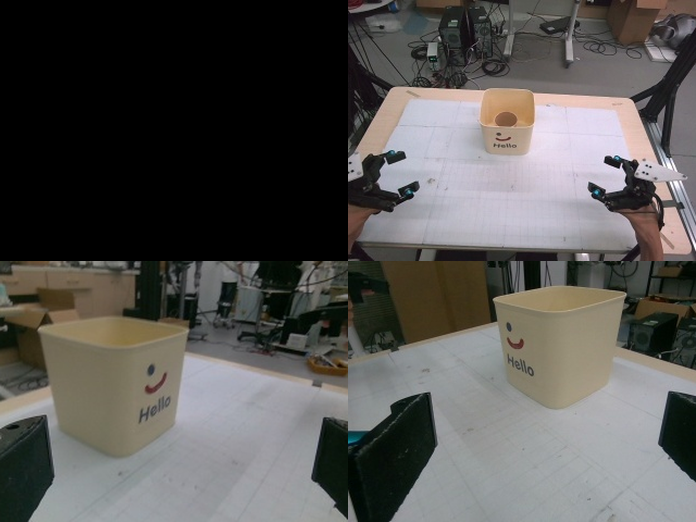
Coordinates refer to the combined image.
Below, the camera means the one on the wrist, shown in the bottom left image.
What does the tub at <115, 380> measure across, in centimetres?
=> 18
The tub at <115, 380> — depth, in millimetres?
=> 296
